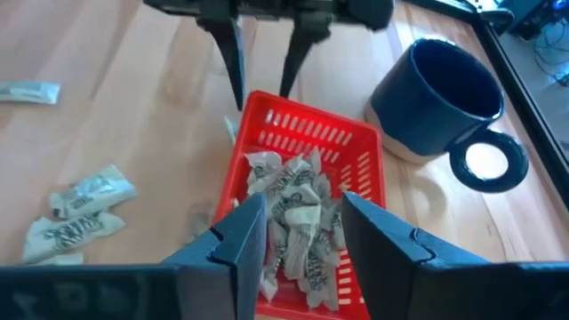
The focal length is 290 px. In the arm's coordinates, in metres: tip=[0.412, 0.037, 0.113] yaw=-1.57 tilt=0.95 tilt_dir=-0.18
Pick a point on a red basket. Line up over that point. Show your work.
Red basket: at (285, 128)
Where the gripper would land: (256, 273)
Error right in the image: about 0.013 m
Error up in the image: about 0.110 m
Image right, in the arm's axes = (cos(yaw), sin(yaw)) = (cos(-1.57), sin(-1.57)) = (0.001, -1.000)
Image up, in the arm's axes = (-sin(yaw), cos(yaw)) = (1.000, 0.001)
Move = error right * image right + error up * image up = 0.013 * (0.001, -1.000) + 0.110 * (1.000, 0.001) = (0.110, -0.013) m
New position = tip + move = (0.412, 0.037) + (0.110, -0.013) = (0.522, 0.024) m
Length of the move = sqrt(0.110^2 + (-0.013)^2) = 0.111 m
Lined up already (within 0.02 m)? 0.111 >= 0.02, so no
